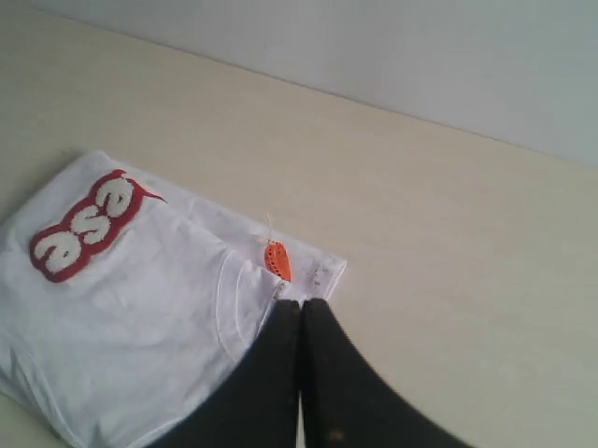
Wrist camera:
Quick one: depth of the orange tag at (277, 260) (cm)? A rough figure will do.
Approx. 43 centimetres.

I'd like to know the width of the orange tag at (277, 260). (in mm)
Approx. 22 millimetres.

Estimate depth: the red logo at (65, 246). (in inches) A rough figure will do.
Approx. 17 inches.

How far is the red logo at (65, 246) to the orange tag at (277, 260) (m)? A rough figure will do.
Approx. 0.19 metres.

